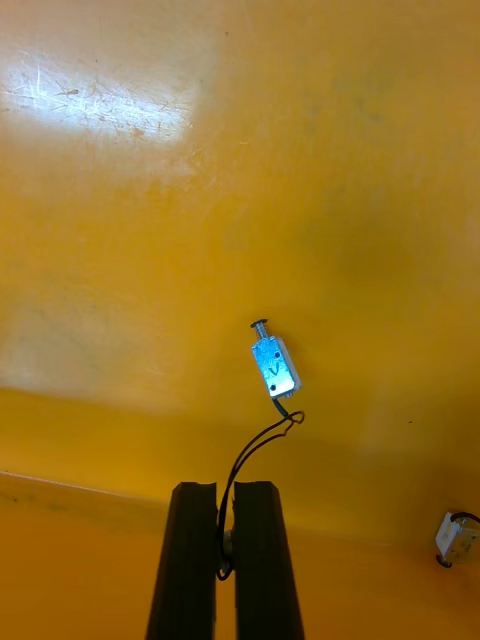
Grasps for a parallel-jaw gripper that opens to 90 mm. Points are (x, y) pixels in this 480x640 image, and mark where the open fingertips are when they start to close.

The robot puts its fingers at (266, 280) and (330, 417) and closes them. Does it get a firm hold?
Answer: No

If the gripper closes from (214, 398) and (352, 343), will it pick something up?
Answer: Yes

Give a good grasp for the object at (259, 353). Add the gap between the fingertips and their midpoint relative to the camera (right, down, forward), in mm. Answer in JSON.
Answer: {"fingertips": [[235, 377], [317, 344]], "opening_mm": 35, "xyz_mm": [18, 20, 154]}

